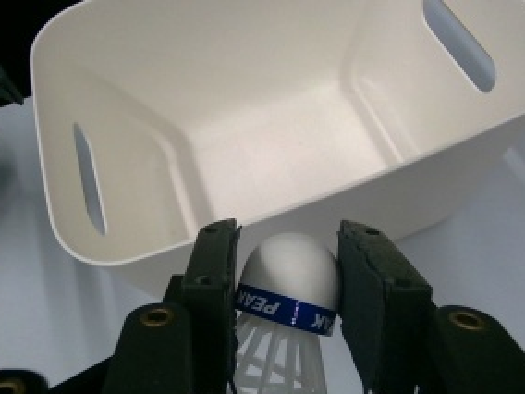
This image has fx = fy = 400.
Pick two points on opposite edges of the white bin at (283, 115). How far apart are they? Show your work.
Actual size: about 24.1 cm
Edge pixels: (39, 147), (505, 147)
Size in the image = 505 - 39 = 466 px
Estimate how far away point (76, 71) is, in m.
0.271
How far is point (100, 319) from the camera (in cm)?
32.2
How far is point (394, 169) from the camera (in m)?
0.177
